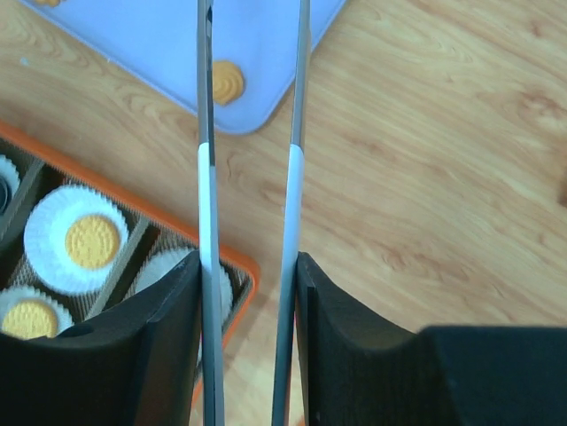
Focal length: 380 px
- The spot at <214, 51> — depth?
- 35.6 centimetres
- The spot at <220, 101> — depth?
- 34.9 centimetres
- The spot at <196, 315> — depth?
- 11.6 centimetres
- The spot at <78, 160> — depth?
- 35.3 centimetres
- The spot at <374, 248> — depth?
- 35.7 centimetres
